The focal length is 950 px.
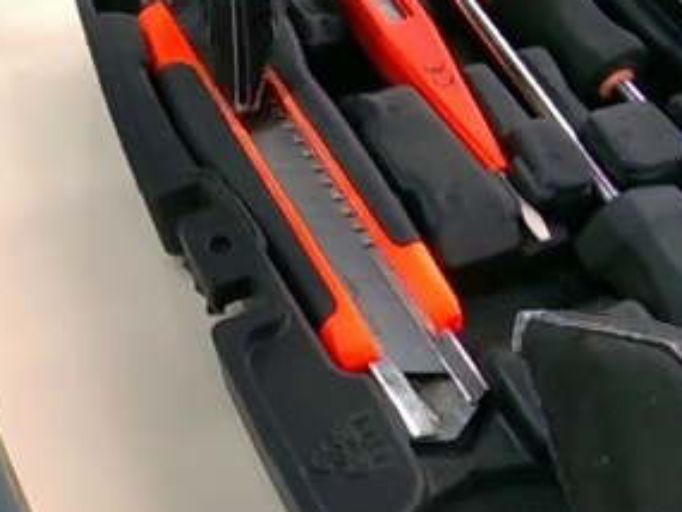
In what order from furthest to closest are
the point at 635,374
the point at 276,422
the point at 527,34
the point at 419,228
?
the point at 527,34, the point at 419,228, the point at 276,422, the point at 635,374

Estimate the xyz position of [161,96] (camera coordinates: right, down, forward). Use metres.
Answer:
(-0.044, -0.039, 0.233)

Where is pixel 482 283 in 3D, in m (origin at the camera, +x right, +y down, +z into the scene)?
(0.030, 0.006, 0.217)

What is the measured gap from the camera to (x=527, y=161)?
0.225 m

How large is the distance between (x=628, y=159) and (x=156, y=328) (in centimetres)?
11.2

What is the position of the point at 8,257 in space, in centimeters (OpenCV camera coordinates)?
(-8.1, 0.0, 22.3)

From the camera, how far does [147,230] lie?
0.231 meters

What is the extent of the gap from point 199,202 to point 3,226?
5.7 centimetres

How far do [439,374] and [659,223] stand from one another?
57 millimetres

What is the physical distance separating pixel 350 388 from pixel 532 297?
5.4 centimetres

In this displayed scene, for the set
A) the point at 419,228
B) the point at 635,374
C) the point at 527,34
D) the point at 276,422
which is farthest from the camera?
the point at 527,34

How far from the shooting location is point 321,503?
17.1 cm

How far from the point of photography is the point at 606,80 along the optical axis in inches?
9.67

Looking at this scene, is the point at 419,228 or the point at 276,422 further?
the point at 419,228

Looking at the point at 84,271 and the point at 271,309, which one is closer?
the point at 271,309

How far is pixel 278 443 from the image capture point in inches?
6.93

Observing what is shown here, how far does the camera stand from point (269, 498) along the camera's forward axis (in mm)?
195

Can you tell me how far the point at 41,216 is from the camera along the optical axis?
0.231 meters

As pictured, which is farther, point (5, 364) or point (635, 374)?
point (5, 364)

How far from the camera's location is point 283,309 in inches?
7.44

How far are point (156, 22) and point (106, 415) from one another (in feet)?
0.338

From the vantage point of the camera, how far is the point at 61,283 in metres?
0.220
